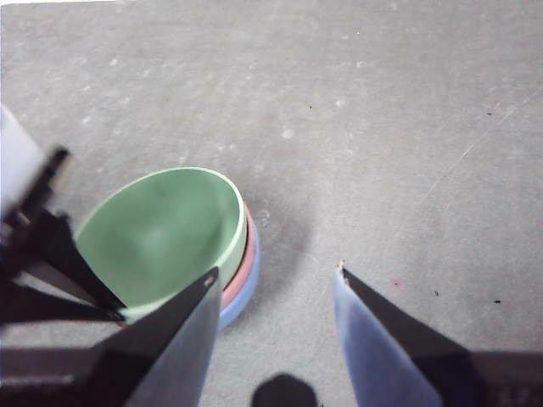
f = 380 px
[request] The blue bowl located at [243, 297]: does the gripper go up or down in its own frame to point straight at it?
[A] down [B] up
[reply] A
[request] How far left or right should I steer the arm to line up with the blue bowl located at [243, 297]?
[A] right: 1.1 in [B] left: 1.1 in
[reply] B
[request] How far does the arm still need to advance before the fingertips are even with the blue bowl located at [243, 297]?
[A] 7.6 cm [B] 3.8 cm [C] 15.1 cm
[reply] C
